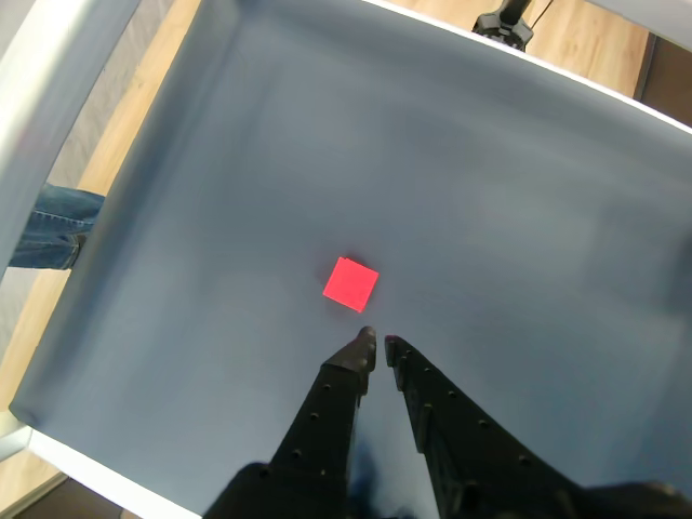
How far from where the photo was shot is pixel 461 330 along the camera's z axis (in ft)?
0.687

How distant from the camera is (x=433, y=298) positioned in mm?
210

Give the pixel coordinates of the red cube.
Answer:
[349,284]

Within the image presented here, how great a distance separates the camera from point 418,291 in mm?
210

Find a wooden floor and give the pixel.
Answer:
(585,34)

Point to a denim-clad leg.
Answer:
(55, 221)
